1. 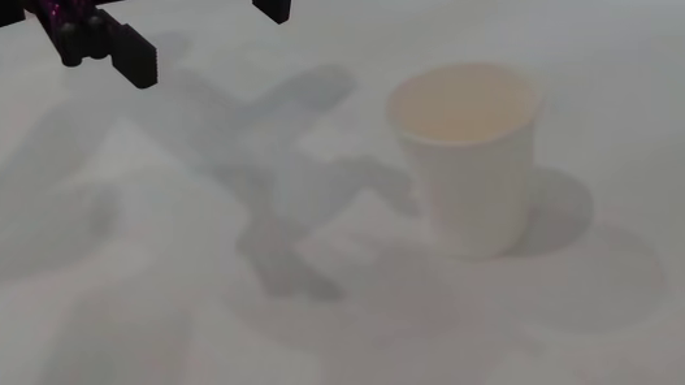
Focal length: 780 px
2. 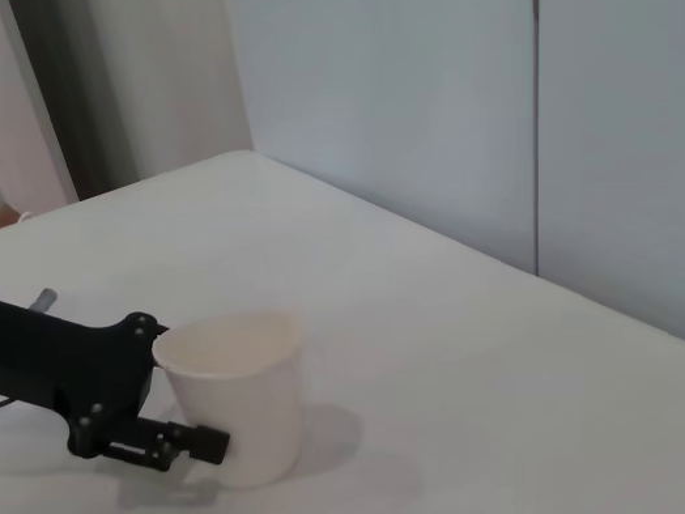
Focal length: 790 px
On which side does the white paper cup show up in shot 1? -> right
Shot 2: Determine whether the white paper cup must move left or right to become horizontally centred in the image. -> right
